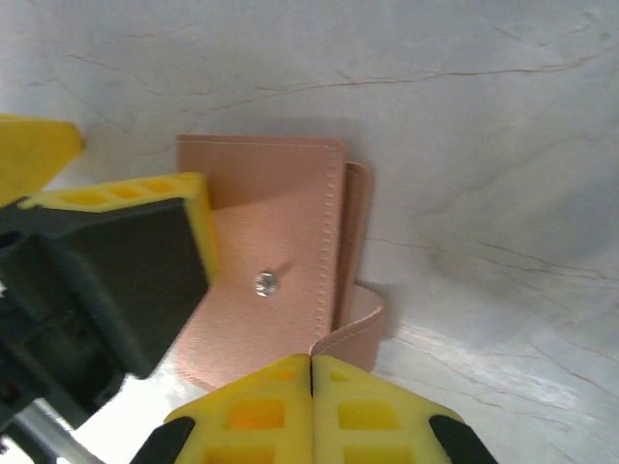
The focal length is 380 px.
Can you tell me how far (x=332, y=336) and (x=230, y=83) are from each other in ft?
0.331

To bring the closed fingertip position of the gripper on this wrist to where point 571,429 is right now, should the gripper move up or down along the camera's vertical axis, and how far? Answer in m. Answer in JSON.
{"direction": "down", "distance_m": 0.022}

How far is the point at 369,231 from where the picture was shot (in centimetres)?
12.9

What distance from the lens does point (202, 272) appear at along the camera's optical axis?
125 millimetres

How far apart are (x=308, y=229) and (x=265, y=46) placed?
0.220 ft

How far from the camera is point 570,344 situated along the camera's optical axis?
10.6cm

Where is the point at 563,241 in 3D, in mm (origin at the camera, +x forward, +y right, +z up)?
(102, 70, -2)

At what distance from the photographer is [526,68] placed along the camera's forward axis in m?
0.099

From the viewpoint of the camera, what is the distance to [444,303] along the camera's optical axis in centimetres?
12.1

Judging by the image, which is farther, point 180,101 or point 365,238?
point 180,101

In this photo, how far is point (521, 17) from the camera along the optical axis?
97mm

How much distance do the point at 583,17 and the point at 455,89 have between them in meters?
0.032

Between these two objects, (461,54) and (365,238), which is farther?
(365,238)

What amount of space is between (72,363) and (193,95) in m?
0.107

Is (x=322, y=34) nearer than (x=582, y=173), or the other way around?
(x=582, y=173)

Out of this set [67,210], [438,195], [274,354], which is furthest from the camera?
[274,354]

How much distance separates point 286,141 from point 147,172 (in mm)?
81

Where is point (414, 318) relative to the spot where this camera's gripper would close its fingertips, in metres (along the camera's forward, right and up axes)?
(0.034, 0.035, 0.007)

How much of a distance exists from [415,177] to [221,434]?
9.0 centimetres

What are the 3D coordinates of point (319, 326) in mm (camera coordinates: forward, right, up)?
(138, 5, -34)

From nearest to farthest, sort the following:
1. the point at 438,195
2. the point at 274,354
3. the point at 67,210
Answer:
the point at 67,210, the point at 438,195, the point at 274,354

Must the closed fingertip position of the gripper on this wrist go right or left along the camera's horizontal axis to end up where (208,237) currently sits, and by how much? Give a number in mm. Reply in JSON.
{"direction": "left", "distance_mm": 33}

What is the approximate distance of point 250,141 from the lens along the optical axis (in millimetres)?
138

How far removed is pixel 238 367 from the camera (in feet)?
0.532

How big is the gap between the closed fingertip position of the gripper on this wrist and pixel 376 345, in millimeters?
44

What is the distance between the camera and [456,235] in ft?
0.379

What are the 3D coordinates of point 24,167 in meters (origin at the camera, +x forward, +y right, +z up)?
(0.177, -0.132, 0.031)
